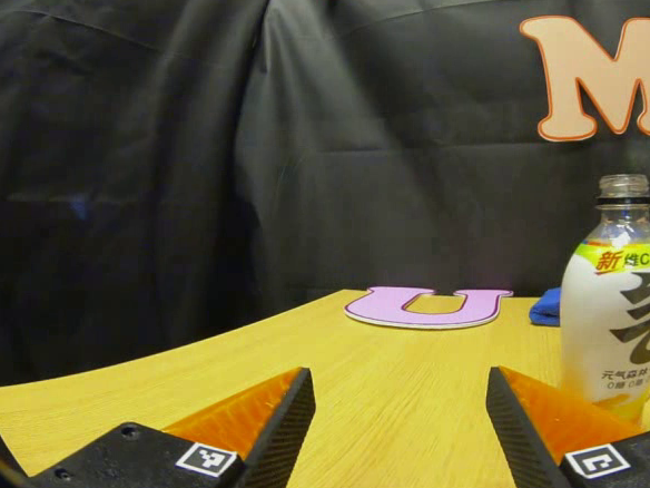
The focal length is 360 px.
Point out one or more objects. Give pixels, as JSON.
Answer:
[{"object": "uncapped water bottle", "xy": [622, 306]}]

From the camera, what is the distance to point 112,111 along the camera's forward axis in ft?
2.159

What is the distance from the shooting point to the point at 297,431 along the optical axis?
12.5cm

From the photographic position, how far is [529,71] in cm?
58.5

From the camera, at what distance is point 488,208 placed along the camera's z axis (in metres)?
0.712

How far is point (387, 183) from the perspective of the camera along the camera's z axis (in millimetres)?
830

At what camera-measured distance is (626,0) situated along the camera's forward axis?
1.313 feet

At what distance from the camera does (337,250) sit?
903 mm

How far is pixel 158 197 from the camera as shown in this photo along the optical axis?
772 millimetres

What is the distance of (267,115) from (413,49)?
0.437m

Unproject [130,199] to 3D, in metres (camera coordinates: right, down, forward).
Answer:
(-0.447, -0.098, 0.719)

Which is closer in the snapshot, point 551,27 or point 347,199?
point 551,27

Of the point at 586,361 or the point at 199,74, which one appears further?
the point at 199,74

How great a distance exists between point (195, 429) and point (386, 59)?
3.055 feet

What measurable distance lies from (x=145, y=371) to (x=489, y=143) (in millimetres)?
779

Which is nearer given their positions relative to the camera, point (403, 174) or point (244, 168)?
point (403, 174)

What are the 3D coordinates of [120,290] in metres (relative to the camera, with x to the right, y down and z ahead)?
(-0.462, 0.122, 0.699)

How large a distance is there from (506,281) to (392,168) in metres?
0.405
